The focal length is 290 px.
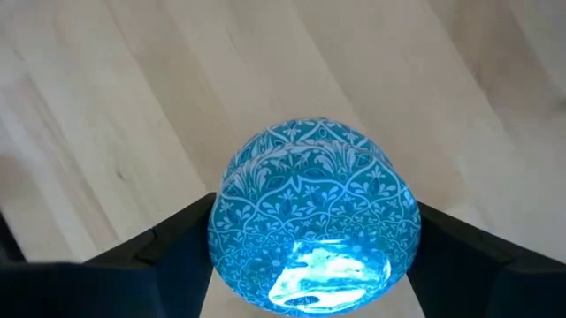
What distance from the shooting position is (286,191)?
72mm

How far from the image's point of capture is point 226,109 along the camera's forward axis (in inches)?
9.65

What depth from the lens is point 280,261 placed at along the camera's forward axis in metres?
0.076

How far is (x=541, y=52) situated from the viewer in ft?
0.721

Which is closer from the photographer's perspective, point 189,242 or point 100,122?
point 189,242

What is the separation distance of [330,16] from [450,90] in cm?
11.3

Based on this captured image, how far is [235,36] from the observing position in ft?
0.798

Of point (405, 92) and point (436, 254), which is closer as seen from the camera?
point (436, 254)

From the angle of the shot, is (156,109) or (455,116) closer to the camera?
(455,116)

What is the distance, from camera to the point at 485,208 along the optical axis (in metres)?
0.225

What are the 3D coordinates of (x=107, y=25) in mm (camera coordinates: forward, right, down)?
(255, -156, -119)

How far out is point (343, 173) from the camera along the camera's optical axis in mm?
71

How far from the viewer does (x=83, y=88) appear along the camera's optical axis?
258 millimetres

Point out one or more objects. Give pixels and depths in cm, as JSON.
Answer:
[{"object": "blue patterned bowl", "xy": [311, 216], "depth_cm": 7.2}]

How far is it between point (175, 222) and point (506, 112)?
0.840 ft

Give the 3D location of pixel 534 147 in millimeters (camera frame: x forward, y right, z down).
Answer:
(221, 196, -8)

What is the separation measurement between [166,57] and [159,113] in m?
0.049

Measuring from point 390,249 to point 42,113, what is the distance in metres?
0.318
